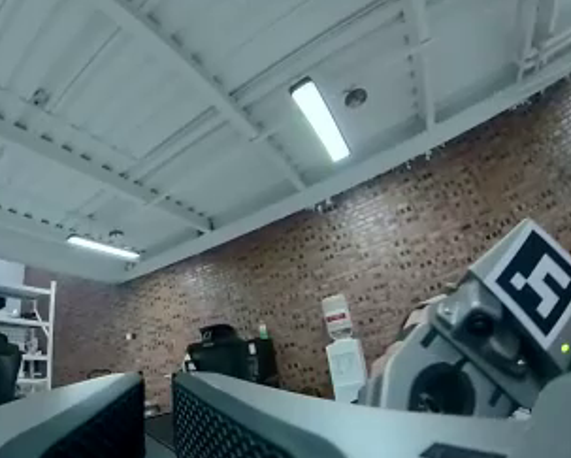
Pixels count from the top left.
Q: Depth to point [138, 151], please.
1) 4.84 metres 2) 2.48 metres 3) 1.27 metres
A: 2) 2.48 metres
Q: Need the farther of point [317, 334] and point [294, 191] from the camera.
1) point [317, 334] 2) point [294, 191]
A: 2) point [294, 191]
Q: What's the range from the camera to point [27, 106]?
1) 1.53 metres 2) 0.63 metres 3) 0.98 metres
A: 1) 1.53 metres
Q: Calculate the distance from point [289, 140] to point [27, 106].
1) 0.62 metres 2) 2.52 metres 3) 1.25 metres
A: 2) 2.52 metres
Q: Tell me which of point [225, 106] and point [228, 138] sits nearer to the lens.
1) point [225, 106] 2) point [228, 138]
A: 1) point [225, 106]
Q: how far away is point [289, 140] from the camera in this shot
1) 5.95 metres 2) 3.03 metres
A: 2) 3.03 metres
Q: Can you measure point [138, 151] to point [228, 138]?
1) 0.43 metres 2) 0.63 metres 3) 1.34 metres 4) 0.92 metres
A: 4) 0.92 metres
